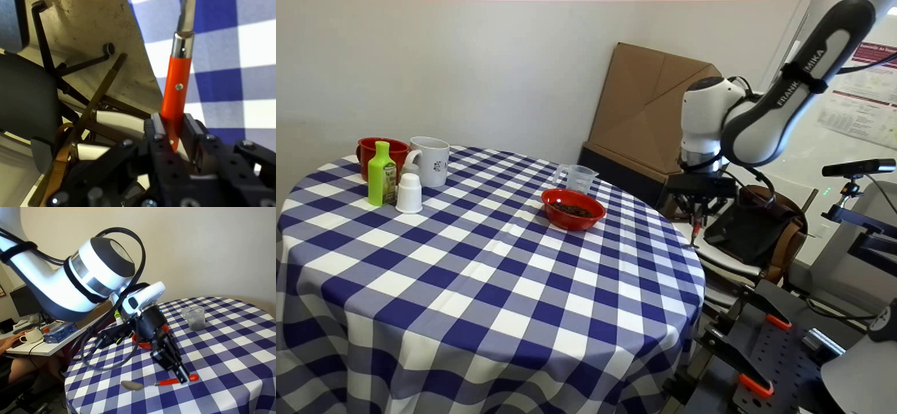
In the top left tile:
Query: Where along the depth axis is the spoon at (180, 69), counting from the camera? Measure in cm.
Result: 13.9cm
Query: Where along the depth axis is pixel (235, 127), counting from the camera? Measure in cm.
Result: 26.5cm
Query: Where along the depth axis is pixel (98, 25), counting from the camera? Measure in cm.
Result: 114.9cm
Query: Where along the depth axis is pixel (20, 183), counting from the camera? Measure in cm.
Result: 93.9cm
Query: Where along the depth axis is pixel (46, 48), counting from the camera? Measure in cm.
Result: 117.8cm
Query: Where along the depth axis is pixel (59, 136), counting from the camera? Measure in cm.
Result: 77.6cm
